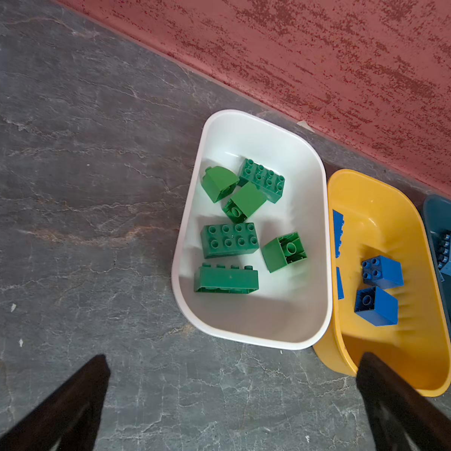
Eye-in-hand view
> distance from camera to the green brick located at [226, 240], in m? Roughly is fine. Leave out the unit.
0.29
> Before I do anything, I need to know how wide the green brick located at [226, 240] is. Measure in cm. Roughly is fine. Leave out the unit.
3
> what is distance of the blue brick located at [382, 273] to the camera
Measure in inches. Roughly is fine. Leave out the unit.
13
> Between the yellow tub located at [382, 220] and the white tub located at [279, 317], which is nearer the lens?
white tub
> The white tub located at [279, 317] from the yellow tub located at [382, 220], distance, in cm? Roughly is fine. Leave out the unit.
24
